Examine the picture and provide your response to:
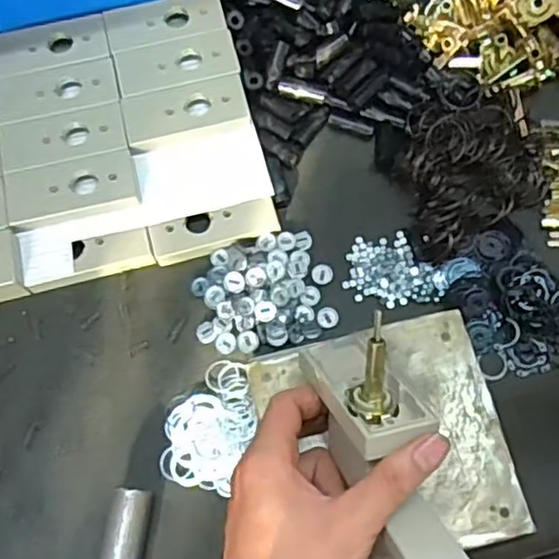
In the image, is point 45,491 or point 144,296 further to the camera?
point 144,296

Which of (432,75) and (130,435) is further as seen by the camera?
(432,75)

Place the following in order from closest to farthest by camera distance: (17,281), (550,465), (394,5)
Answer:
(550,465), (17,281), (394,5)

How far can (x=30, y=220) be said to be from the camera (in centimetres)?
47.9

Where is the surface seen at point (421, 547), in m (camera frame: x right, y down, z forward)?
(0.068, 0.128, 0.305)

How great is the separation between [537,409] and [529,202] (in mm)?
152

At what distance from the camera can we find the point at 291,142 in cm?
50.6

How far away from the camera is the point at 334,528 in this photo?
305mm

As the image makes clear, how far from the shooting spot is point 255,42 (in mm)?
520

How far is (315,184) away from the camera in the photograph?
50.1 cm

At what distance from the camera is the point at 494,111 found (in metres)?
0.50

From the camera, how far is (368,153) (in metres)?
0.51

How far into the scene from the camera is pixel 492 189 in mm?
484

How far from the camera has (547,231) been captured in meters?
0.47

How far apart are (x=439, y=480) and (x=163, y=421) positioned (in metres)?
0.18

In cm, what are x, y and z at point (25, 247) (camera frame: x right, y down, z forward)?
(-18.2, -2.3, 47.6)

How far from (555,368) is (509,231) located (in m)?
0.11

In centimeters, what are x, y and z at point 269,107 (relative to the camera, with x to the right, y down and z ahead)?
(-0.7, -13.2, 51.3)

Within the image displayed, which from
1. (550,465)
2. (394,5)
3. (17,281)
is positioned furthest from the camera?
(394,5)

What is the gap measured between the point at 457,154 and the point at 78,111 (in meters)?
0.29

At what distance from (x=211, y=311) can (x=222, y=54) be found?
8.07 inches

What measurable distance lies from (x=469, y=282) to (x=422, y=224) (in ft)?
0.19

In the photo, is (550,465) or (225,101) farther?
(225,101)
